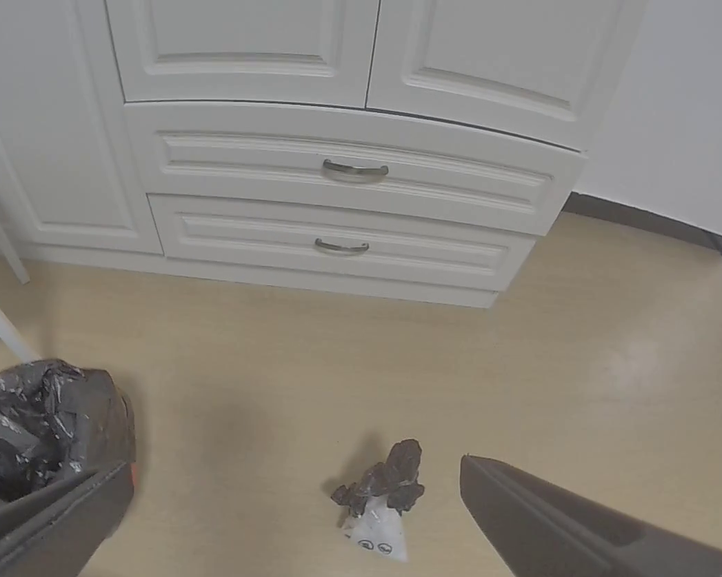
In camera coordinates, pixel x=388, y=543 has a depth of 476 millimetres.
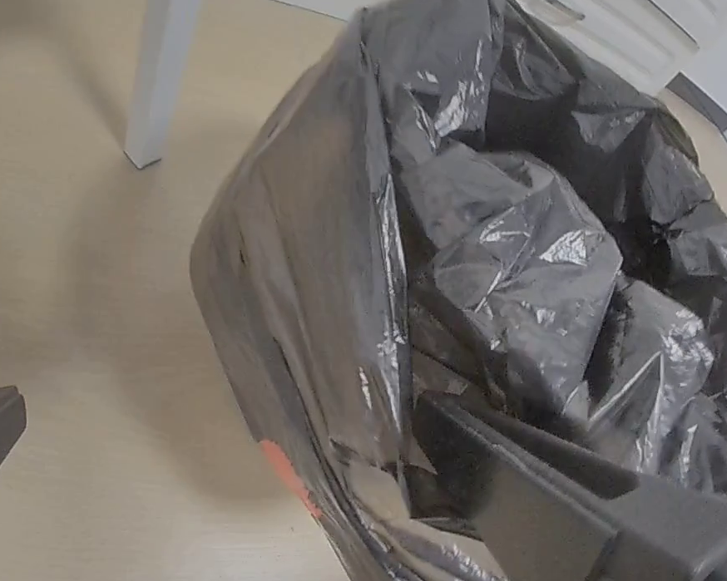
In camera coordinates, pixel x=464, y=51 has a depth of 135 millimetres.
